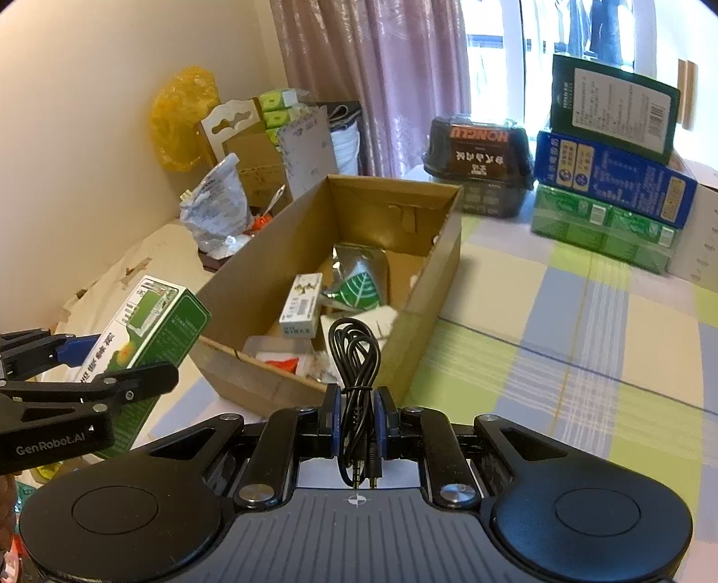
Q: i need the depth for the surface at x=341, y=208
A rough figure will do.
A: Approximately 54 centimetres.
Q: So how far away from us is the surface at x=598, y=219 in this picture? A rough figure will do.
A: Approximately 44 centimetres.
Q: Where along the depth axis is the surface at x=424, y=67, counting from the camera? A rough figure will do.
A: Approximately 132 centimetres.
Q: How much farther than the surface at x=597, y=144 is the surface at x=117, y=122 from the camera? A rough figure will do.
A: Approximately 70 centimetres.
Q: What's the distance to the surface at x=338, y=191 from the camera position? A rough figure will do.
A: Approximately 52 centimetres.
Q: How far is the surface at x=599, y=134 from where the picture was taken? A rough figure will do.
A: Approximately 37 centimetres.
